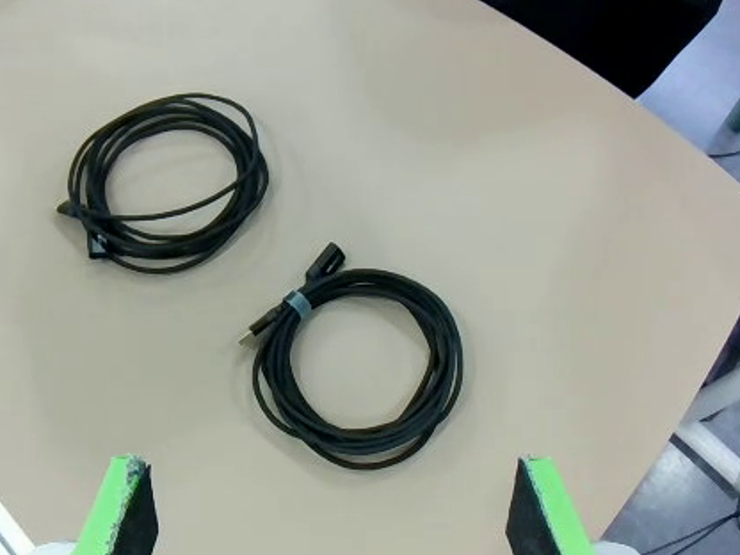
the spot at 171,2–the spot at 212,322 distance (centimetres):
35
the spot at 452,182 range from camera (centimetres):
50
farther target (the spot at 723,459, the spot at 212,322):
spot at 723,459
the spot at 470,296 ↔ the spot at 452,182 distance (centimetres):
10
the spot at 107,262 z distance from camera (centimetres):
46
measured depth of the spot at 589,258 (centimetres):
48
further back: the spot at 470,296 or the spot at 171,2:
spot at 171,2
